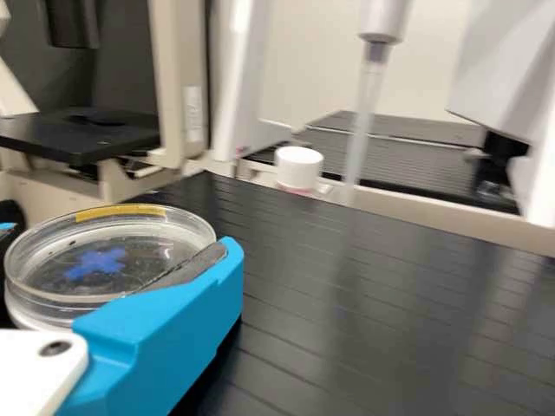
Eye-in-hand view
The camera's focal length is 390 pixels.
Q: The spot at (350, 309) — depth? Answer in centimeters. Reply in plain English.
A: The spot at (350, 309) lies at roughly 19.4 centimeters from the camera.
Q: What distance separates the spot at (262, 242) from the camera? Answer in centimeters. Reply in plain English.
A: Looking through the camera, the spot at (262, 242) is about 25.7 centimeters away.
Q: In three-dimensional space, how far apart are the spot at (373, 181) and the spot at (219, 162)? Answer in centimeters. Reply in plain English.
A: The distance from the spot at (373, 181) to the spot at (219, 162) is 16.2 centimeters.
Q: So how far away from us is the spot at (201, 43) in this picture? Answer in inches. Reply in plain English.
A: Measured from the camera, the spot at (201, 43) is 14.7 inches away.
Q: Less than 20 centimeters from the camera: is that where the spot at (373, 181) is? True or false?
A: False.
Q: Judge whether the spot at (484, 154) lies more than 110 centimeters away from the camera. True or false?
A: False.
